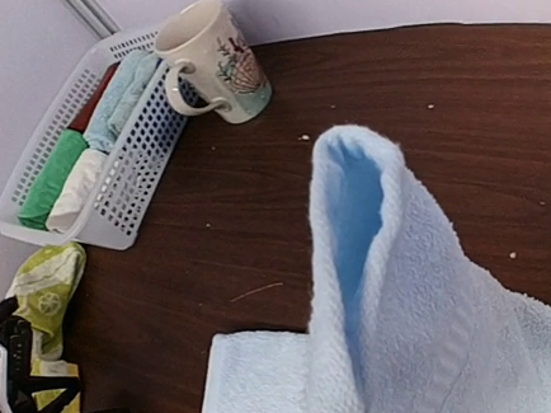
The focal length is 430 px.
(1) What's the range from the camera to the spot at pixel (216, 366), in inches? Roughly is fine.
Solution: 14 inches.
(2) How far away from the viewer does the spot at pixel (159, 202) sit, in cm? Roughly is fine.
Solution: 53 centimeters.
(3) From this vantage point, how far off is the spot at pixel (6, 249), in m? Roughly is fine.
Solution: 0.58 meters.
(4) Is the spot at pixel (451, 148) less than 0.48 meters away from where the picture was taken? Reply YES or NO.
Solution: YES.
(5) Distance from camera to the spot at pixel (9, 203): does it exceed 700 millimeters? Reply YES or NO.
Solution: NO.
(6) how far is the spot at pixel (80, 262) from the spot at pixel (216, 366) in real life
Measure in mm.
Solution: 283 millimeters.
